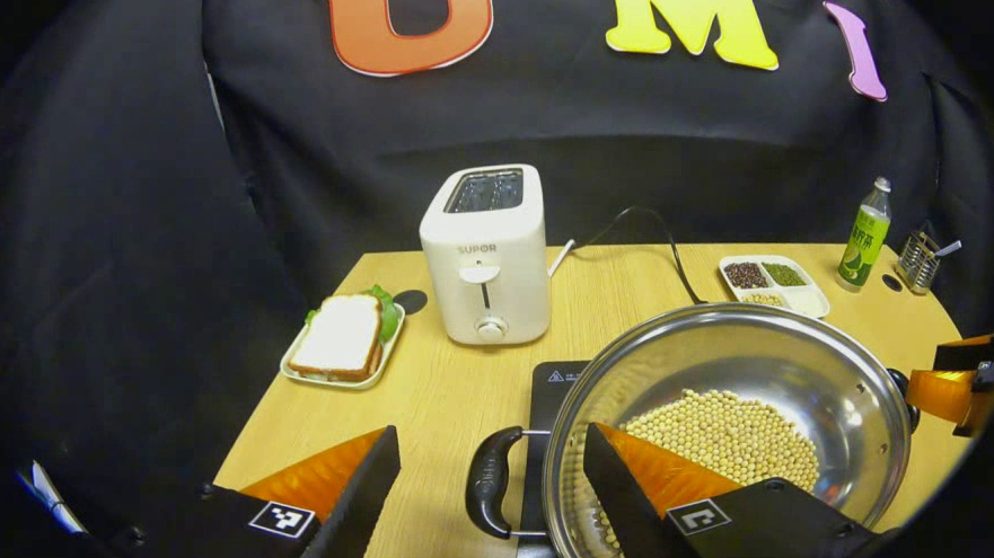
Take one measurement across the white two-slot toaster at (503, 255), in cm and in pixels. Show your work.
Real size ≈ 11.3 cm
Edge pixels: (427, 263), (546, 251)
Size in pixels = √((546 - 427)² + (263 - 251)²) = 120 px
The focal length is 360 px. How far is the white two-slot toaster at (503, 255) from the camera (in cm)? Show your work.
Distance from the camera = focal length · real size / size in pixels = 360 · 11.3 / 120 = 33.9 cm
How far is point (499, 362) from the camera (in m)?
0.38
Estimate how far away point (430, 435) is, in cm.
30.7
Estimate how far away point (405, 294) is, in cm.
50.8
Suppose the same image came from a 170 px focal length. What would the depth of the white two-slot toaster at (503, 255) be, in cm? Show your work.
Distance from the camera = focal length · real size / size in pixels = 170 · 11.3 / 120 = 16.0 cm
